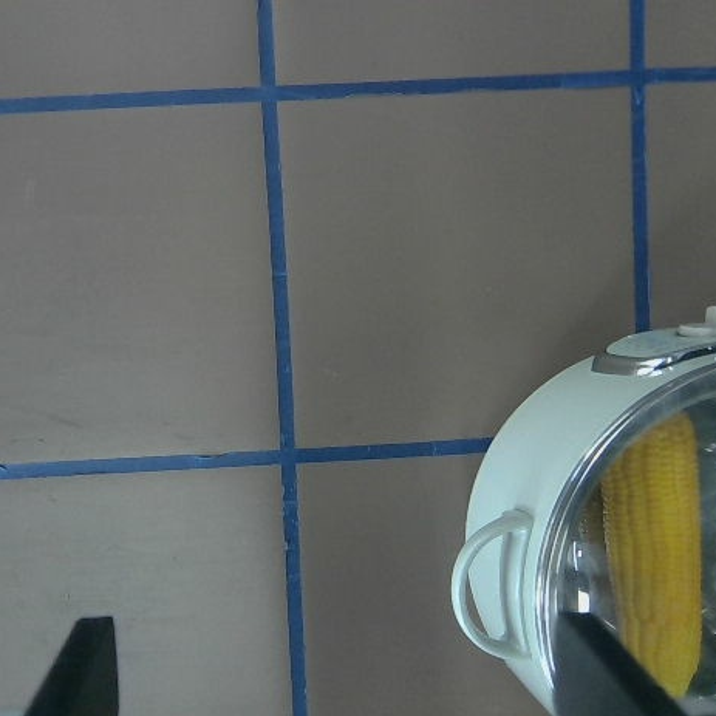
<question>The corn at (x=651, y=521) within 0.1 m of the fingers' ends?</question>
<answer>nope</answer>
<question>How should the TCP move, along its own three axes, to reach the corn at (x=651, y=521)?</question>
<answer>0.195 m to the right, 0.048 m down, 0.226 m forward</answer>
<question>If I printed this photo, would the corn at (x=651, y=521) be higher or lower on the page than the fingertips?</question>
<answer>higher</answer>
